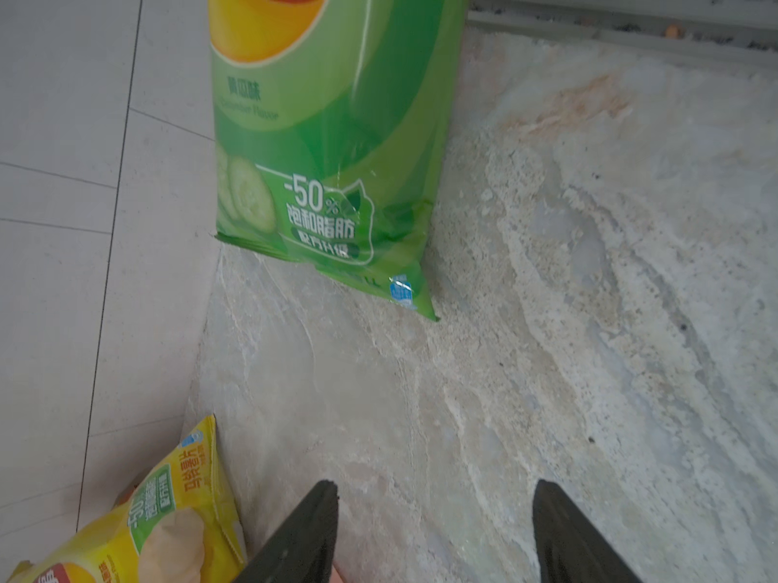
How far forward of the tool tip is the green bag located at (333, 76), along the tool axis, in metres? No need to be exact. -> 0.08 m
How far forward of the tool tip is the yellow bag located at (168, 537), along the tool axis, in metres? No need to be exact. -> 0.09 m
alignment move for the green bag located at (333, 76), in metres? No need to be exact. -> 0.04 m to the left and 0.11 m up
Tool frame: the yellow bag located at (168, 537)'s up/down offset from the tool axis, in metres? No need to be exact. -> 0.18 m down
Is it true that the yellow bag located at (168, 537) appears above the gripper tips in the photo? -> No
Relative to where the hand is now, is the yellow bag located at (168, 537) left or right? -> Left
